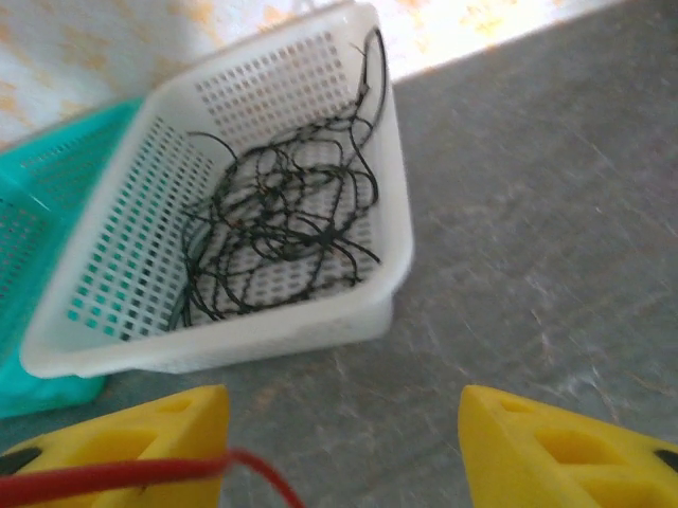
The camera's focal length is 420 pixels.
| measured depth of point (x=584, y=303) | 26.1 cm |
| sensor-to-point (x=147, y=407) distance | 7.8 cm |
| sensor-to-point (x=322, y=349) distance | 30.9 cm |
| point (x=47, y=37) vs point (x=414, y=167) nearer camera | point (x=414, y=167) |
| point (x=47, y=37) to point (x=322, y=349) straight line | 45.9 cm |
